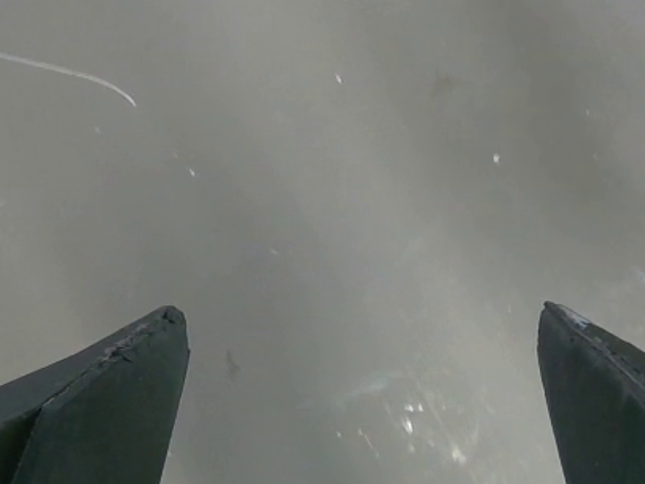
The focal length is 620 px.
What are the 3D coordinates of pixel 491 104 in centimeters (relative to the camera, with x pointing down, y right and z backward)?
(-8.4, 10.3, -37.3)

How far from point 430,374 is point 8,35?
1.088ft

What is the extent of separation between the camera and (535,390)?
0.356 m

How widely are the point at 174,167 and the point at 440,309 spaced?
0.180 metres

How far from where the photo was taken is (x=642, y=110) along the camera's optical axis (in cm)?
36.8

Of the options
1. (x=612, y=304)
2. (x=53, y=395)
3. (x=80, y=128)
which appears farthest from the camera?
(x=80, y=128)

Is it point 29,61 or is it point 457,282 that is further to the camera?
point 29,61

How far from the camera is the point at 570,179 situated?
0.366m

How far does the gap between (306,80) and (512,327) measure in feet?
0.632

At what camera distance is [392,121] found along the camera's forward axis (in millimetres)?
375

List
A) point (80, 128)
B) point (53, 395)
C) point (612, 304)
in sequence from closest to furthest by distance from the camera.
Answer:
point (53, 395), point (612, 304), point (80, 128)

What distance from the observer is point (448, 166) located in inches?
14.61

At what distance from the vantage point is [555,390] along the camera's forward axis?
0.431 ft

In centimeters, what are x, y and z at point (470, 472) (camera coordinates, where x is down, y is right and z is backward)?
(13.3, 8.6, -35.4)

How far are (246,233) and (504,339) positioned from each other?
16.5 centimetres

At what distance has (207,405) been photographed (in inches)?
14.40

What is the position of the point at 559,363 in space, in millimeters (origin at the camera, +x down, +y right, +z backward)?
(26, 50, -128)

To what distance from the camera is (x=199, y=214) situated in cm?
37.6

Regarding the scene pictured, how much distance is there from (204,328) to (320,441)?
0.094 m

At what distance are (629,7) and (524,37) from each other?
69mm

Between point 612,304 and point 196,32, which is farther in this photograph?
point 196,32

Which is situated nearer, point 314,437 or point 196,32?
point 314,437

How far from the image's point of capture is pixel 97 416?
0.338 feet
